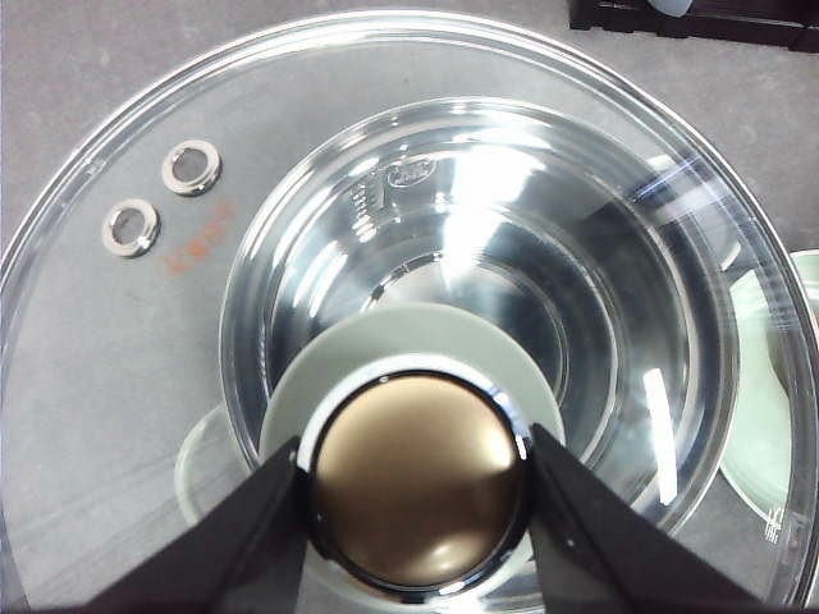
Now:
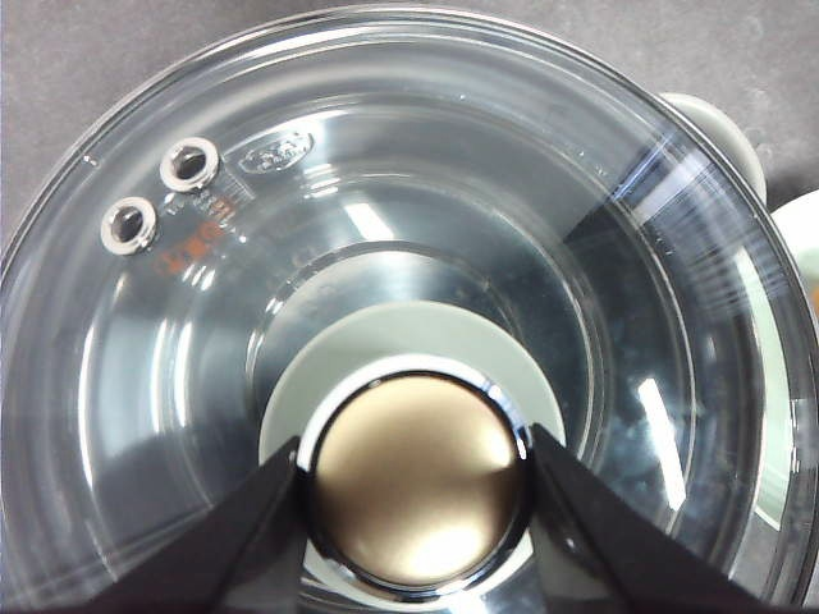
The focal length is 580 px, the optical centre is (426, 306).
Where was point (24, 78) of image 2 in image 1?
[208, 122]
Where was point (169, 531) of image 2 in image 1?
hidden
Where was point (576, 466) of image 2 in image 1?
on the gripper
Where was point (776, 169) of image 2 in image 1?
hidden
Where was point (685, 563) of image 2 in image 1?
on the gripper
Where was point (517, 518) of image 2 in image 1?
on the gripper
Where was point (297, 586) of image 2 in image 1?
on the gripper
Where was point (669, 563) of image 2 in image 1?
on the gripper
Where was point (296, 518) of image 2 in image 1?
on the gripper
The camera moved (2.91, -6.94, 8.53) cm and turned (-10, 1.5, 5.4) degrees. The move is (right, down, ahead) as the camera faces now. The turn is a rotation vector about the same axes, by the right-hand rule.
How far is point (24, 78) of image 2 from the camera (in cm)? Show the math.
In image 1: (208, 122)
Lens distortion: small
With the camera's turn undone = (208, 122) rotated by (10, -1.5, -5.4) degrees = (151, 25)
Disparity in x = 151 − 24 = 127 px
Pixels from centre = 151 − 426 = -275 px
Depth = (focal length × move right − pixels from centre × move ahead) / disparity = (580 × 2.91 − (-275) × 8.53) / 127 = (1687.8 − (-2345.75)) / 127 = 4033.55 / 127 = 31.8 cm
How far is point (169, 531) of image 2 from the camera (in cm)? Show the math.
In image 1: hidden, so can't triangulate
Estimated depth ≈ 18.2 cm
